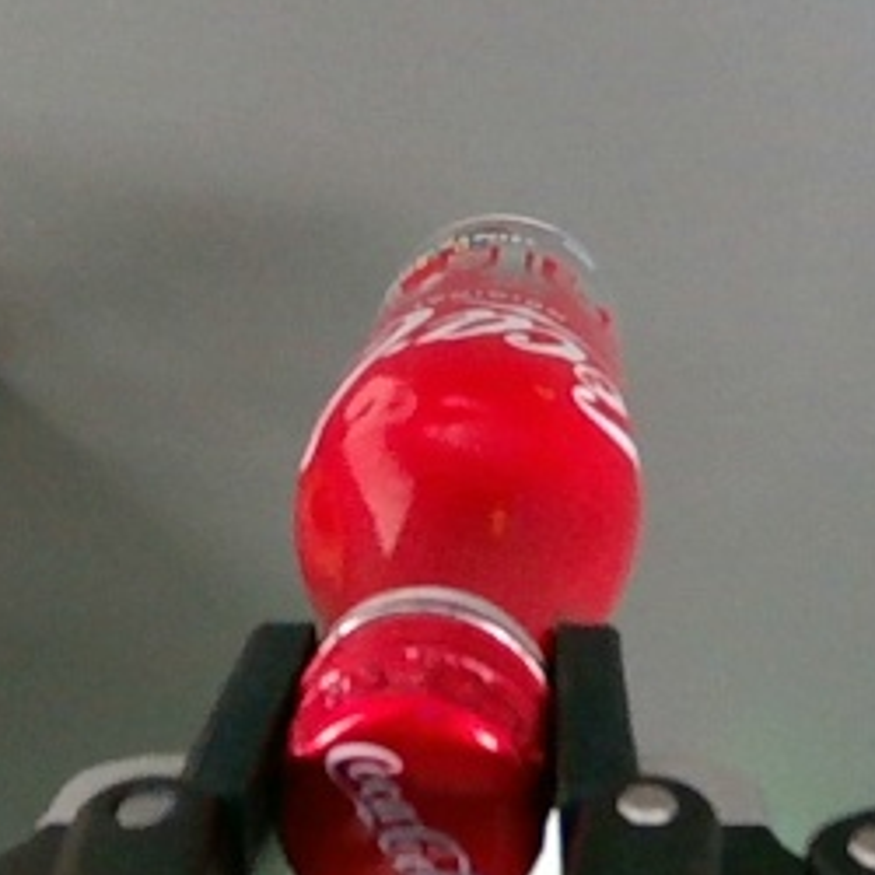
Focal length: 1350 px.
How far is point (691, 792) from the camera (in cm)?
10.9
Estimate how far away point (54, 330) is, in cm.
62.8
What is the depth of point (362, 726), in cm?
12.4
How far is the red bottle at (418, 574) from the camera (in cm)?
18.7
